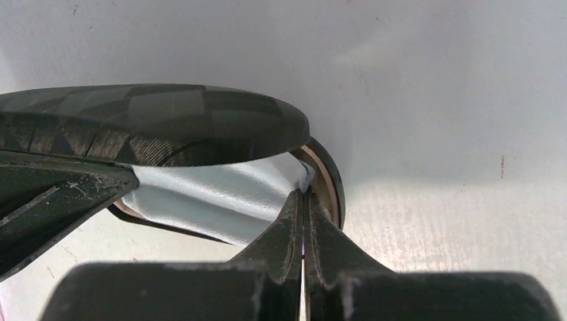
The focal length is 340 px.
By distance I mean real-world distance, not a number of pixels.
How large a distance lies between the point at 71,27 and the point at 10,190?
9.6 centimetres

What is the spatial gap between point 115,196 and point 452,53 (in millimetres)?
188

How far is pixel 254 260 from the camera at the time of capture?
7.9 centimetres

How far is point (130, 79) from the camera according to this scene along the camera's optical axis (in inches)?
7.74

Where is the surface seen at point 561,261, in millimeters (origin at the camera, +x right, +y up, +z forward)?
(113, -41, 131)

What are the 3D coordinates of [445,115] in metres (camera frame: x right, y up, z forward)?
(0.066, 0.018, 0.134)

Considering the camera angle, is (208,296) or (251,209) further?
(251,209)

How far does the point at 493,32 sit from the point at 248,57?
4.03 inches

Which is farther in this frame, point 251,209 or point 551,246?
point 251,209

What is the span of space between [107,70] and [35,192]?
0.075m

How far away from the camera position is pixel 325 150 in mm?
159

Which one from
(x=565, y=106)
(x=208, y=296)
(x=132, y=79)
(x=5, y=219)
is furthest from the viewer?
(x=132, y=79)

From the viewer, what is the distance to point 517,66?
0.389 feet

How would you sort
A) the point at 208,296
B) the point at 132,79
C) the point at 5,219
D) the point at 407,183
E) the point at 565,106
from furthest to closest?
the point at 132,79
the point at 5,219
the point at 407,183
the point at 565,106
the point at 208,296

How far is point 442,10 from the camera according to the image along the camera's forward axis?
0.124 m

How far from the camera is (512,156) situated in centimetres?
12.7

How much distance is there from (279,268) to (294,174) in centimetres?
8.0

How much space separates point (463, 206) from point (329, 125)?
6.8 cm

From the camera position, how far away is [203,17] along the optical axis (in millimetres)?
166

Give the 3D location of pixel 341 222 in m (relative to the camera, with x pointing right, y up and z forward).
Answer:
(0.028, -0.030, 0.164)

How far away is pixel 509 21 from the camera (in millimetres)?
116

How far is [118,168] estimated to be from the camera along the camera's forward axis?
0.647 feet

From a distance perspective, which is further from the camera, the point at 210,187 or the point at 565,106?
the point at 210,187
